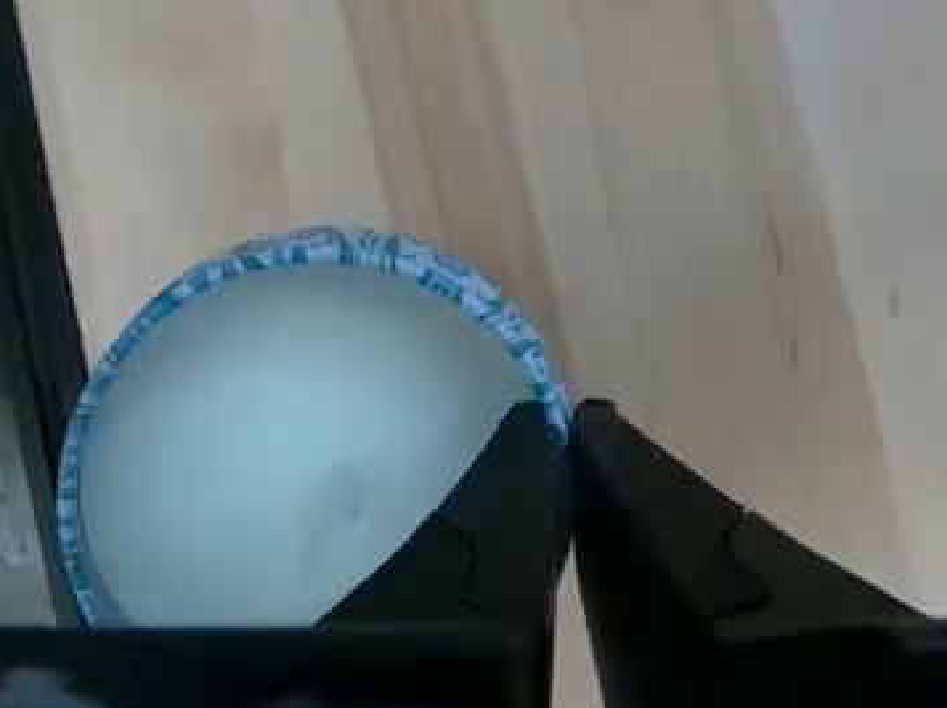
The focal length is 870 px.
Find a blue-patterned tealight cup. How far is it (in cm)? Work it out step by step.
Position in the image: (303, 388)
Edge pixels: (69, 581), (480, 276)
Apparent size = √((480 − 69)² + (581 − 276)²) = 512 px
Real size ≈ 6.4 cm
Depth = focal length × real size / apparent size = 870 × 6.4 / 512 = 10.9 cm
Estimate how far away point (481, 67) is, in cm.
14.6
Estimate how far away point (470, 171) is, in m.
0.147
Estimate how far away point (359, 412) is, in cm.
11.1
